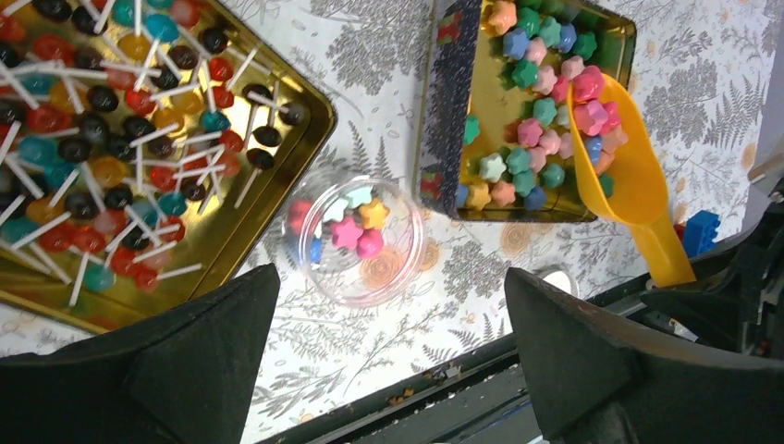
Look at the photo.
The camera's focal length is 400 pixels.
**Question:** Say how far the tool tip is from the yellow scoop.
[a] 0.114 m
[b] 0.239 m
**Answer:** [b]

